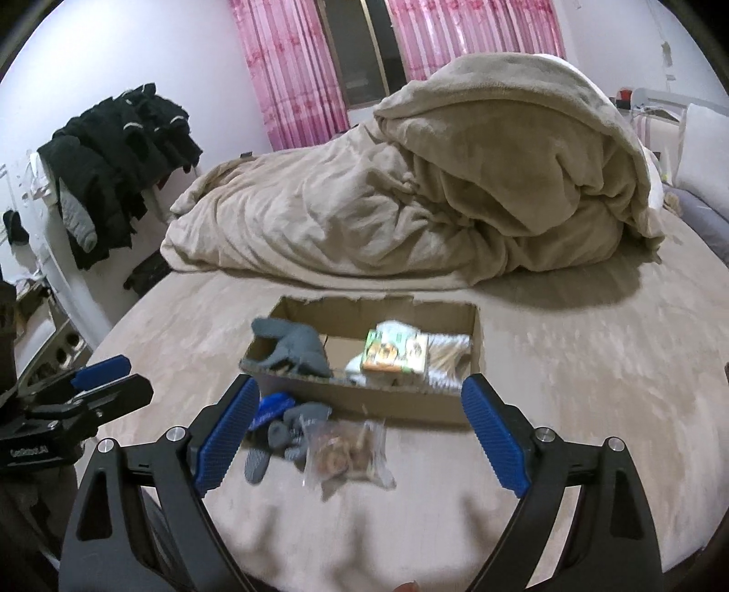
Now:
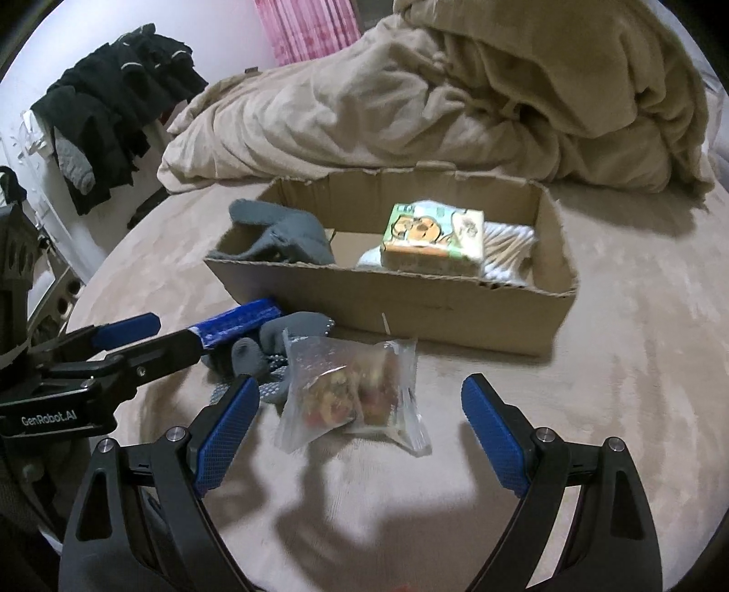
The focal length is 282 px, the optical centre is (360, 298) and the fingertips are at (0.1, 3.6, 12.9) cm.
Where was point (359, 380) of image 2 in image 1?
[349, 446]
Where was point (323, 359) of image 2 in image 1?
[327, 435]
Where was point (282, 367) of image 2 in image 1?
[298, 437]
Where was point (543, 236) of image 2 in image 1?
[476, 341]
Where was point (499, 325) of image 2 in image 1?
[435, 411]
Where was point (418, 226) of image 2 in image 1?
[384, 349]
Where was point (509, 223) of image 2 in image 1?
[452, 332]
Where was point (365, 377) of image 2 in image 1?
[352, 444]
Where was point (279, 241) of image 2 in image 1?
[294, 359]
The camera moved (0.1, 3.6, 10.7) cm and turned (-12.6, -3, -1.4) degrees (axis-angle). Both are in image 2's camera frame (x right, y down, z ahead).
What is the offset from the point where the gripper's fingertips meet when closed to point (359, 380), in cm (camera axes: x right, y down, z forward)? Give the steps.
Match in image 1: (349, 446)
Lens distortion: too large to triangulate
Depth ≈ 14.4 cm
Right of the camera = (x − centre x) × depth / focal length = (359 − 360) × 14.4 / 282 = -0.1 cm
Down from the camera = (y − centre y) × depth / focal length = (380 − 298) × 14.4 / 282 = 4.2 cm
Offset = (right, down, depth) − fingertips = (-0.1, 4.2, 14.4) − (0.1, 3.6, 12.9) = (-0.2, 0.6, 1.5) cm
Between the fingers? maybe
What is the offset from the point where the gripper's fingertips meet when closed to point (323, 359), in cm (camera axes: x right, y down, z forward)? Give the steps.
Match in image 1: (327, 435)
Lens distortion: too large to triangulate
Depth ≈ 14.7 cm
Right of the camera = (x − centre x) × depth / focal length = (323 − 360) × 14.7 / 282 = -1.9 cm
Down from the camera = (y − centre y) × depth / focal length = (359 − 298) × 14.7 / 282 = 3.2 cm
Offset = (right, down, depth) − fingertips = (-1.9, 3.2, 14.7) − (0.1, 3.6, 12.9) = (-2.0, -0.4, 1.8) cm
Between the fingers? no
